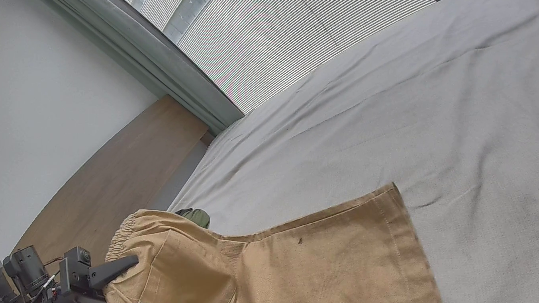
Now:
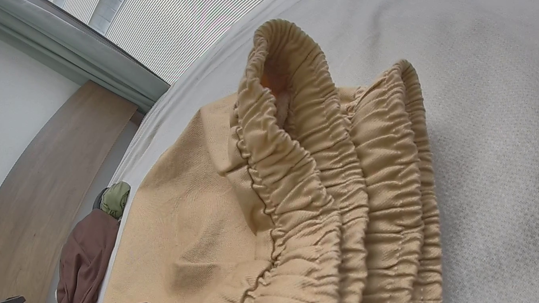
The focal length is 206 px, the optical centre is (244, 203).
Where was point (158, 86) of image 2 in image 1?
[231, 112]
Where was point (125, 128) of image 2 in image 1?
[195, 146]
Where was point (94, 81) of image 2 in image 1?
[172, 96]
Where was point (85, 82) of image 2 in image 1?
[164, 95]
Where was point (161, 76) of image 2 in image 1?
[235, 102]
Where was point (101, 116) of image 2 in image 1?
[174, 131]
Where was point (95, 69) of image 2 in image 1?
[174, 85]
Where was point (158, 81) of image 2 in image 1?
[232, 107]
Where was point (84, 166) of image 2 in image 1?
[153, 176]
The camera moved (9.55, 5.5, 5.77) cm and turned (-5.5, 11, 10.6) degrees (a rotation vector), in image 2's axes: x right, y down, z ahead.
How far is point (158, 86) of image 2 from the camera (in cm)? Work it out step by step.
Match in image 1: (231, 112)
Lens distortion: too large to triangulate
Depth by eye: about 112.2 cm
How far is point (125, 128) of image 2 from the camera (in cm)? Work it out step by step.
Match in image 1: (195, 146)
Lens distortion: too large to triangulate
Depth by eye: about 111.8 cm
